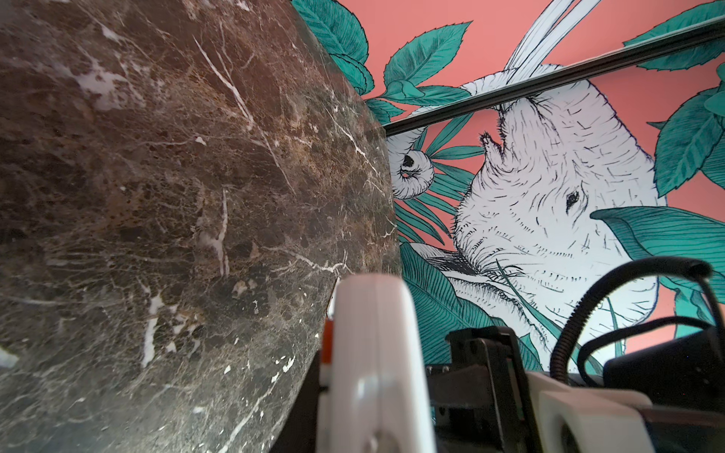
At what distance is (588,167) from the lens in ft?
2.223

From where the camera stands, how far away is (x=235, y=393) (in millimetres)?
209

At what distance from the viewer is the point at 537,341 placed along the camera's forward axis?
0.695 m

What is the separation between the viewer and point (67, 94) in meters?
0.140

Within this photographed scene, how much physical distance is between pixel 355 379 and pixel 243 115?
26.4 centimetres

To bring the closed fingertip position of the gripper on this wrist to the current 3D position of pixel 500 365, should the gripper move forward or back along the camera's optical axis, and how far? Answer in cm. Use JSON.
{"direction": "forward", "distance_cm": 6.0}

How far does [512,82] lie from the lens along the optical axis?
0.732 metres

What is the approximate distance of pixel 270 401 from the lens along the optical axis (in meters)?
0.240

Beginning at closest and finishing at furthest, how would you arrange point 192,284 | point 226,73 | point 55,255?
point 55,255, point 192,284, point 226,73

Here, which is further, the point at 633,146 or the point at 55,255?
the point at 633,146

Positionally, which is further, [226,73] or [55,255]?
[226,73]

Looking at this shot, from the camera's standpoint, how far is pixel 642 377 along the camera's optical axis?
0.147 meters

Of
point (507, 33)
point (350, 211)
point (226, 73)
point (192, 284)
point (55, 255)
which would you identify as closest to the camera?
point (55, 255)

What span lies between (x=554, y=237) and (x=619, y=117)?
32.8 centimetres

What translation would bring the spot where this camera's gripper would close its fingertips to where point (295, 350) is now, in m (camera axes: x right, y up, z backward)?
(-0.065, -0.087, -0.190)

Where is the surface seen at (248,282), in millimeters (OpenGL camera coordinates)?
(-99, -55, -237)

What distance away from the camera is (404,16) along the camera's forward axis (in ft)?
1.592

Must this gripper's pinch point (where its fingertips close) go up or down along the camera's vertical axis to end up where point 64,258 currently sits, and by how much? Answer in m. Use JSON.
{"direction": "up", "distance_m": 0.032}

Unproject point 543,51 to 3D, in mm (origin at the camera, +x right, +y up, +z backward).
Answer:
(467, 385, -627)

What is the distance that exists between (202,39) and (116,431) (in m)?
0.274

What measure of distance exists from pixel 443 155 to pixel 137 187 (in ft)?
2.658

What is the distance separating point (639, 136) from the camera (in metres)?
0.642

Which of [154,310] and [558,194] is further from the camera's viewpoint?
[558,194]

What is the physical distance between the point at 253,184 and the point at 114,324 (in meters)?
0.149

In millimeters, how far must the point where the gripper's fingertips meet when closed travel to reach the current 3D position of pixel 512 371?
120

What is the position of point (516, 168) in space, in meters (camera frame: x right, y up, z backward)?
(0.474, 0.138, -0.745)

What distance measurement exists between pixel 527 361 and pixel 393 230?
19.56 inches
